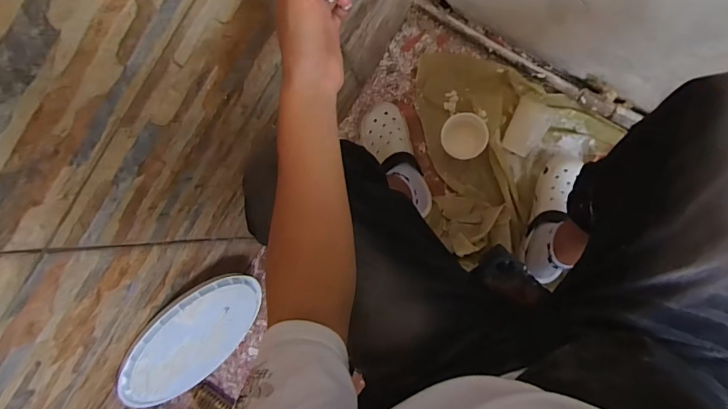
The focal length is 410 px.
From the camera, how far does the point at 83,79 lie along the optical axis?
33.8 centimetres

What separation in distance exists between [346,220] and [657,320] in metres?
0.339

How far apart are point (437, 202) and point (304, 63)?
608 millimetres

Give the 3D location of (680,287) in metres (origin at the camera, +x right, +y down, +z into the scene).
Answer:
(0.323, 0.085, 0.426)

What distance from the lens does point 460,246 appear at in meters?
0.855

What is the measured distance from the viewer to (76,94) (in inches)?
13.39

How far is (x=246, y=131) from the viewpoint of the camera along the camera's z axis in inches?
24.07

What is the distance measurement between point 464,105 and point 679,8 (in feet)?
1.287

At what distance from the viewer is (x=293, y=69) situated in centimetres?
35.5

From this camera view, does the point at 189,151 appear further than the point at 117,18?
Yes

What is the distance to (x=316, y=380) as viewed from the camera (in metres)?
0.327

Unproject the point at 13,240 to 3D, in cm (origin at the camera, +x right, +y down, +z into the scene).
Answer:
(-31.1, 3.2, 36.4)

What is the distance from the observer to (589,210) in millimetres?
595

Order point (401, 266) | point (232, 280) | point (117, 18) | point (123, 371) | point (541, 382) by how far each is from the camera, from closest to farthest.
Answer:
point (117, 18), point (541, 382), point (401, 266), point (123, 371), point (232, 280)

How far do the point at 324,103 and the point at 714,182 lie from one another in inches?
15.79

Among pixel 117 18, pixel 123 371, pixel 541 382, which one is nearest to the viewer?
pixel 117 18

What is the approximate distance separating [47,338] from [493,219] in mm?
740

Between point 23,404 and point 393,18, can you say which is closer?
point 23,404

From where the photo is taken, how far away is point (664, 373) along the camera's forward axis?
37.6 centimetres

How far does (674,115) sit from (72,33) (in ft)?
1.938

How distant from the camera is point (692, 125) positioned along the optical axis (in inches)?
17.42

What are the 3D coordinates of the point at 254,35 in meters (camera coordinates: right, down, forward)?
(-0.132, -0.205, 0.497)
